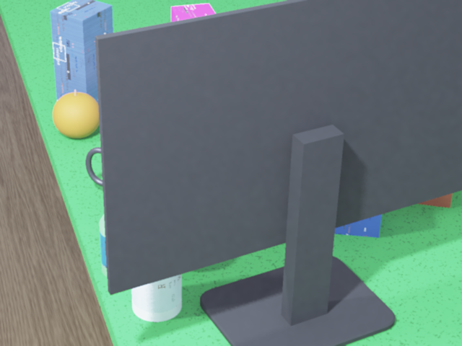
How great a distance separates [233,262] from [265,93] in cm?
37.0

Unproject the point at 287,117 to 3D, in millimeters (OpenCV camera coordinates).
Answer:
(65, -64, 1173)

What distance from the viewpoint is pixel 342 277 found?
1400 mm

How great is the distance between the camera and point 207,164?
1.15 metres

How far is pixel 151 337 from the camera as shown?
1301mm

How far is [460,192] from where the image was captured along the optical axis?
5.284 feet

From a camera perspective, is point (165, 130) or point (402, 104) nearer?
point (165, 130)

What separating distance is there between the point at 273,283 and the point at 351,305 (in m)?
0.11

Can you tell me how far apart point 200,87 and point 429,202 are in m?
0.60

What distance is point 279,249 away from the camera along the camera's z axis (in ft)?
4.82

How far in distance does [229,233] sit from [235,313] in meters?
0.16

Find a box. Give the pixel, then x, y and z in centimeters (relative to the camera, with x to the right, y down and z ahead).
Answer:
(78, 44), at (-25.3, -21.4, 169.8)

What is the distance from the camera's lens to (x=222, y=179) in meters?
1.17

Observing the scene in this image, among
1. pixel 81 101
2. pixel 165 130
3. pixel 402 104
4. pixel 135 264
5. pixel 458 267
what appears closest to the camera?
pixel 165 130

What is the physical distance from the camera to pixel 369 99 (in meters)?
1.22

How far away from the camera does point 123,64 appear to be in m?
1.03

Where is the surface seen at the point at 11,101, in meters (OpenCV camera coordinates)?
(-0.758, -0.246, 3.542)

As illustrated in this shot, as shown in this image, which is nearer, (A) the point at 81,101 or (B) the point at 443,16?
(B) the point at 443,16
